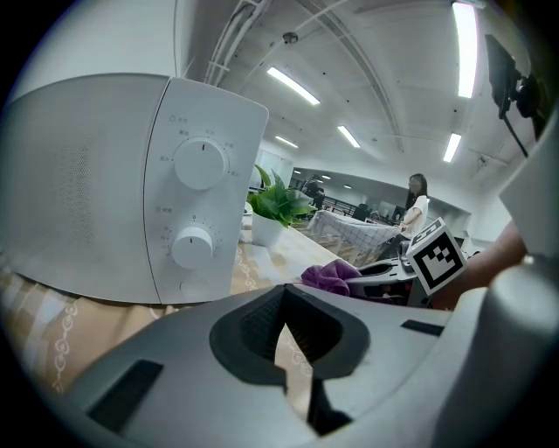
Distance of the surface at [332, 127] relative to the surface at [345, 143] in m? 0.9
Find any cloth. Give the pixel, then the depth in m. [332, 275], 0.2 m
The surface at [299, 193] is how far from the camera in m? 0.4
